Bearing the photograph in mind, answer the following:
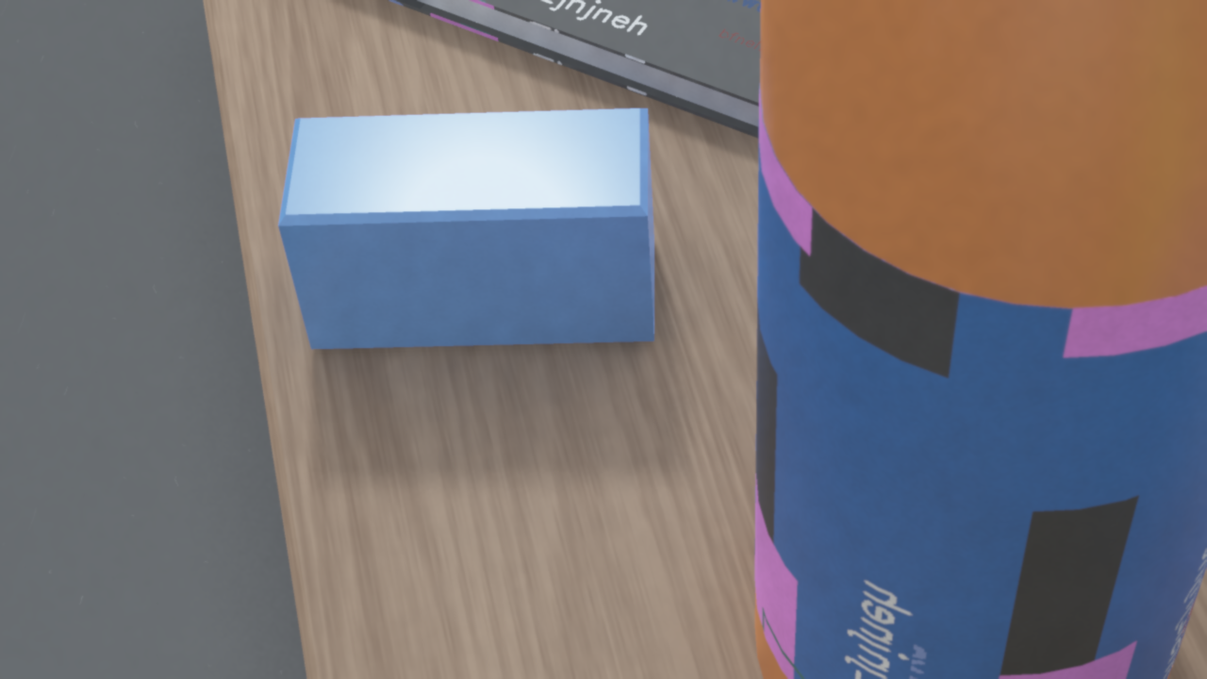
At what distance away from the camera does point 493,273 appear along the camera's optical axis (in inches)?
13.65

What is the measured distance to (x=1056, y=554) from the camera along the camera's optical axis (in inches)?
9.56

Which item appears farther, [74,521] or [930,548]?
[74,521]

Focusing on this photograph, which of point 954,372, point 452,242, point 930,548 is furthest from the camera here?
point 452,242

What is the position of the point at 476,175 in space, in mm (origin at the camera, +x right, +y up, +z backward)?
(-22, 28, -341)

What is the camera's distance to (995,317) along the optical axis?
210 millimetres

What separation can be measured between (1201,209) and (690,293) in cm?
17.8

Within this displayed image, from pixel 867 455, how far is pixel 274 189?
0.610 ft

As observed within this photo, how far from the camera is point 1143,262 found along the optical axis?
202mm

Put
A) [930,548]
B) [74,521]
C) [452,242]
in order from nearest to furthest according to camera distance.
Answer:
[930,548] < [452,242] < [74,521]

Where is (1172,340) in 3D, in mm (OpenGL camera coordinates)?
(61, 0, -213)

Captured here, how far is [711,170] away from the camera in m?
0.39

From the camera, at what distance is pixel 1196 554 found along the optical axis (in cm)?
26.1

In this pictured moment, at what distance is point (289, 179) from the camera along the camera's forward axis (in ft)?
1.13

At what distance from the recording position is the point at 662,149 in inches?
15.49

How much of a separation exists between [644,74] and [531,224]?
0.08 meters

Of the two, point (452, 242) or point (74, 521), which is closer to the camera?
point (452, 242)

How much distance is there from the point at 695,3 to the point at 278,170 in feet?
0.30

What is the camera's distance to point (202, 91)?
1.38m

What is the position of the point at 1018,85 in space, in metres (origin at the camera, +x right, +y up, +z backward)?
(0.040, 0.024, -0.189)

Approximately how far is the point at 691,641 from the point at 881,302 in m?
0.12

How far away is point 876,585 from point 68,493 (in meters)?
0.97
